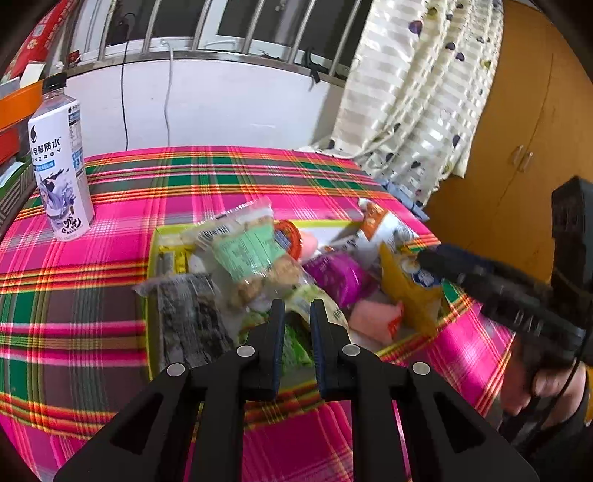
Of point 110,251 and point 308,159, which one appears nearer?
point 110,251

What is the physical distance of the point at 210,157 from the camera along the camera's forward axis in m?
0.39

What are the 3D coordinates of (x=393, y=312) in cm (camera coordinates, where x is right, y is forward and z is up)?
(8.2, 17.1, -5.3)

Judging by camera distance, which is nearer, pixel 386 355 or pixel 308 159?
pixel 386 355

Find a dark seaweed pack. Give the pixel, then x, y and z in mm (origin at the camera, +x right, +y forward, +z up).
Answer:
(189, 319), at (-63, 121, -42)

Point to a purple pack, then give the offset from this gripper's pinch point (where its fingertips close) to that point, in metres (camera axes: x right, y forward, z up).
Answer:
(341,278), offset (0.041, 0.062, 0.009)

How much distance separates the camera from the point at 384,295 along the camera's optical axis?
0.691ft

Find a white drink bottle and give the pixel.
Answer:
(61, 167)

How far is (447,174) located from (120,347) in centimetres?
115.0

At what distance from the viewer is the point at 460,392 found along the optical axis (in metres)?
0.16

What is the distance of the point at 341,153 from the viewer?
0.58 metres

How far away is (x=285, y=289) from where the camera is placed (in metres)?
0.17

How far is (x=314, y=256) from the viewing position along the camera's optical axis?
0.21 metres

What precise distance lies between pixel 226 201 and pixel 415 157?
831 mm

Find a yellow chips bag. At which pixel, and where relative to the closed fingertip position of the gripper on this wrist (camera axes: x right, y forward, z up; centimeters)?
(408,293), offset (10.2, 5.4, -0.5)

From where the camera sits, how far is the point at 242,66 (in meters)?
0.46

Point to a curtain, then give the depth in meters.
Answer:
(419, 104), 0.597 meters

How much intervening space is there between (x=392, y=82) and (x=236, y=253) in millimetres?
632

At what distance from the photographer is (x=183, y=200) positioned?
0.27m

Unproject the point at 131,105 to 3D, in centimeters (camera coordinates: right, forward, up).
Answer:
(-43.9, 40.0, 38.5)

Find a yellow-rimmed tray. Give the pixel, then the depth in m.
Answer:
(152, 260), 0.158 m

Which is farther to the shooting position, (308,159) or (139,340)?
(308,159)

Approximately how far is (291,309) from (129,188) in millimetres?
296
